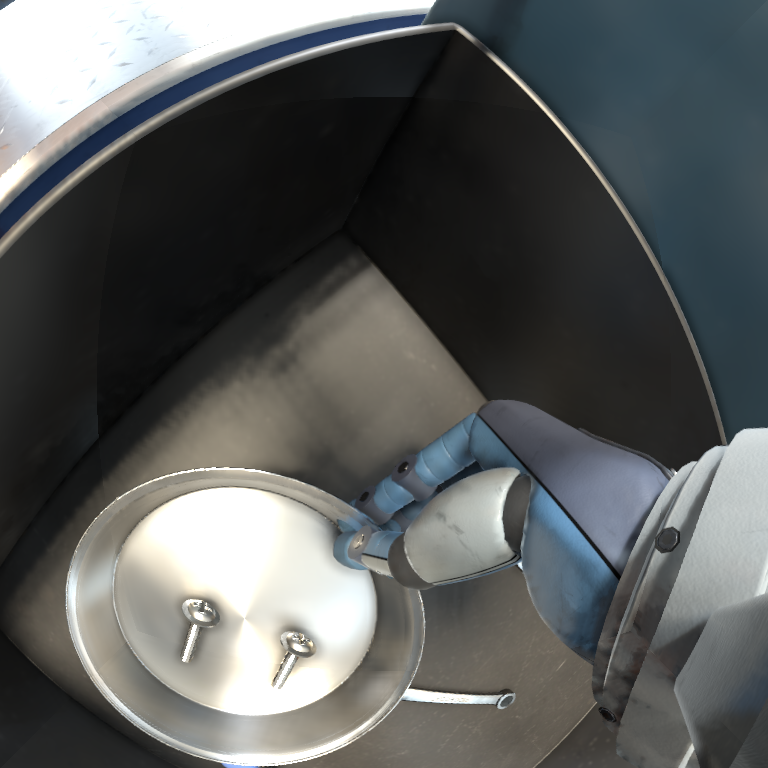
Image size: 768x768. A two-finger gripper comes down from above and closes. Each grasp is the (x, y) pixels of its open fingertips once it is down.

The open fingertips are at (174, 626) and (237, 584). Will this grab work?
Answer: No

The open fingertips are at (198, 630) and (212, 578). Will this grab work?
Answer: Yes

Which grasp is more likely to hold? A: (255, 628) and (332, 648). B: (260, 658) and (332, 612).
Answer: A

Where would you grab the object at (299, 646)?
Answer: [[230, 638], [358, 628]]

